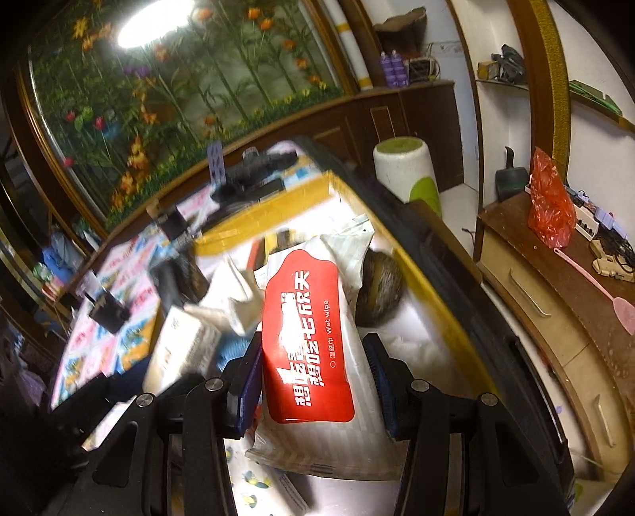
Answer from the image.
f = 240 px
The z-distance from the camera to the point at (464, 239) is 112.4 cm.
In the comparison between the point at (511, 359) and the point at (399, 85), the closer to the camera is the point at (511, 359).
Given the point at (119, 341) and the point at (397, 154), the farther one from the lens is the point at (397, 154).
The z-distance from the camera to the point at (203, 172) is 118.3 cm.
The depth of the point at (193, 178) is 118.5 cm.
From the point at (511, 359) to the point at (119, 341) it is 49.3 cm.
